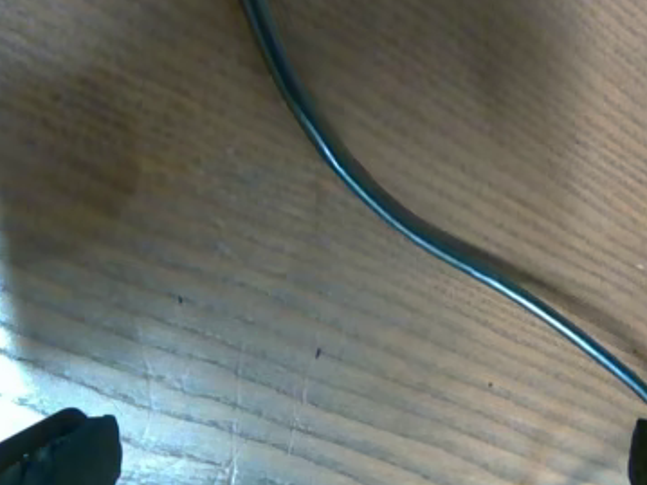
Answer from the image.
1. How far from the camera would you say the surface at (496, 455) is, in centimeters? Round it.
Roughly 18 centimeters.
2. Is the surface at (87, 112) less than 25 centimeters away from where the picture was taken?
Yes.
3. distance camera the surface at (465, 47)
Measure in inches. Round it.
The camera is 6 inches from the surface at (465, 47).
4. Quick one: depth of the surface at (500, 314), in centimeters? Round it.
Around 17 centimeters.
